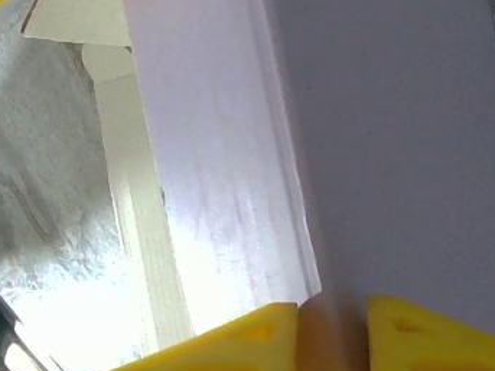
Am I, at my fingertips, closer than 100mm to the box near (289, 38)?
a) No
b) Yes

b

